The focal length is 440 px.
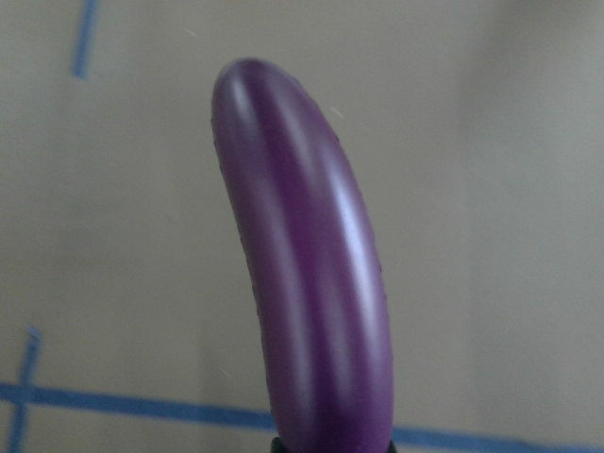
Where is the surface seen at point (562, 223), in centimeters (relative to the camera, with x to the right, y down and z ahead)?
(16.5, -0.4, 27.7)

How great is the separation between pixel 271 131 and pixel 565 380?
0.248 metres

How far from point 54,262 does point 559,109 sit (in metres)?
0.340

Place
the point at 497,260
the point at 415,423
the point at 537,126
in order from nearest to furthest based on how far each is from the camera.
the point at 415,423 < the point at 497,260 < the point at 537,126

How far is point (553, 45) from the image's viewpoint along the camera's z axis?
0.309 metres

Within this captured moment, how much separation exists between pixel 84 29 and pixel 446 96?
251 millimetres

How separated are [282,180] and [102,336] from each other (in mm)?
203

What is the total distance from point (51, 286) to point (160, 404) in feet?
0.315

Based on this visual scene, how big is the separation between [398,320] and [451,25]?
210mm

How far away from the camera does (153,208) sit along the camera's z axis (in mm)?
273

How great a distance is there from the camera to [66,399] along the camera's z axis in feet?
0.805

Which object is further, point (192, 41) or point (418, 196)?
point (192, 41)

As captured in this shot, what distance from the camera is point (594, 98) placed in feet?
0.980

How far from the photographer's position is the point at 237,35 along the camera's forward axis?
0.302 m

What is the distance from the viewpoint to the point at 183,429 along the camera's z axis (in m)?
0.243

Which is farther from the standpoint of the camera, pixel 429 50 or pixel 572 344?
pixel 429 50

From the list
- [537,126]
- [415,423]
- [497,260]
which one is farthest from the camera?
[537,126]

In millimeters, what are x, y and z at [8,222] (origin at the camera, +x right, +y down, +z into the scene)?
(-180, -4, 269)

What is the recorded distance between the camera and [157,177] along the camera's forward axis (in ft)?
0.910

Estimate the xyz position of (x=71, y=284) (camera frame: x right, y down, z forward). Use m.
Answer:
(-0.138, 0.033, 0.261)

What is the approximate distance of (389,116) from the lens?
0.956ft

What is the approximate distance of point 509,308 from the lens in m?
0.264

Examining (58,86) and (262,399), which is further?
(58,86)
